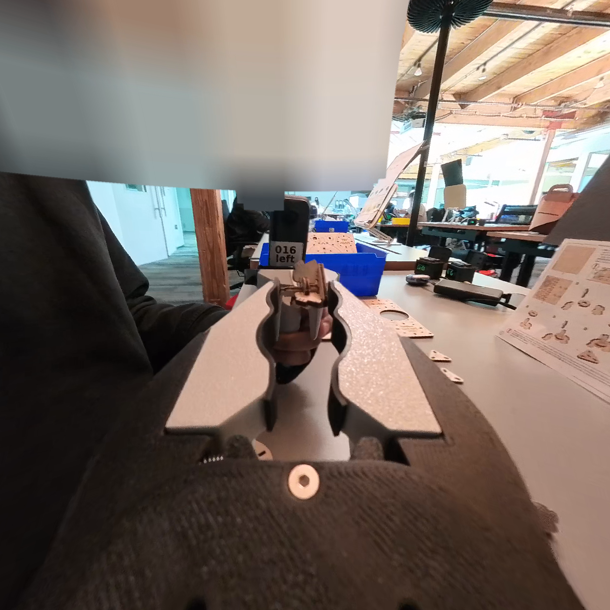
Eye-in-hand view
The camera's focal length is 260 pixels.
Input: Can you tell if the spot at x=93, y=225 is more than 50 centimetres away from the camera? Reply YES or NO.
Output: NO
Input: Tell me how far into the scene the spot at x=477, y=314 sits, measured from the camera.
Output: 50.8 centimetres
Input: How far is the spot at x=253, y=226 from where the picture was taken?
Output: 227.6 centimetres
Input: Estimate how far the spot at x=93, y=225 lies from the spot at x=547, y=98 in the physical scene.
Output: 775.1 centimetres
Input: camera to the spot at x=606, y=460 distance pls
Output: 20.9 centimetres
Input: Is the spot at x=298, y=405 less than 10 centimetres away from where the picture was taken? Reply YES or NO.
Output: NO
